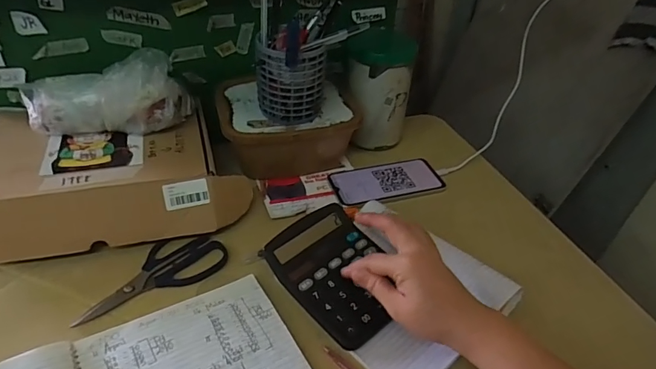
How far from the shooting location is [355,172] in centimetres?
63.8

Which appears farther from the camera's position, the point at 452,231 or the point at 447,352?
the point at 452,231

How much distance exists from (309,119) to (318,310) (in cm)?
26.1

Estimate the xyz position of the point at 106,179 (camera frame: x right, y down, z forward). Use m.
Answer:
(-0.256, -0.005, 0.504)

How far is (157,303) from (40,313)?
0.114 metres

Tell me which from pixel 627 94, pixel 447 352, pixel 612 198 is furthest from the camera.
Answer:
pixel 612 198

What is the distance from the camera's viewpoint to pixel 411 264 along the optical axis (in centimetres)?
41.0

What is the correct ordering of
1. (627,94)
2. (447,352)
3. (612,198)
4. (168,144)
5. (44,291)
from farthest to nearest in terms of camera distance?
(612,198) → (627,94) → (168,144) → (44,291) → (447,352)

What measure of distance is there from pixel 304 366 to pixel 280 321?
54mm

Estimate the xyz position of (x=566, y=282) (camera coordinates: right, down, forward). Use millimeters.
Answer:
(277, 113, 507)

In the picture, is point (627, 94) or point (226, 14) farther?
point (627, 94)

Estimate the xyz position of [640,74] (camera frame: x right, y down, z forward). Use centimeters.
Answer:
(59.4, -20.9, 82.9)

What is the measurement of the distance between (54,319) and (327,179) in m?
0.364

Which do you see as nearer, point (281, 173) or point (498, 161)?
point (281, 173)

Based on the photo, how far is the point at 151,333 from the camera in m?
0.421

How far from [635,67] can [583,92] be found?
0.105 m

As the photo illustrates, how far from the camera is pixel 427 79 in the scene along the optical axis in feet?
5.639

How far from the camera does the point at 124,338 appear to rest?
0.415m

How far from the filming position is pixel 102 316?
44.6 centimetres

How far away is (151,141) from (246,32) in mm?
209

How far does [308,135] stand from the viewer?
578mm

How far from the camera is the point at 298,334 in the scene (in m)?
0.437

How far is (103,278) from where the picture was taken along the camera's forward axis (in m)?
0.477
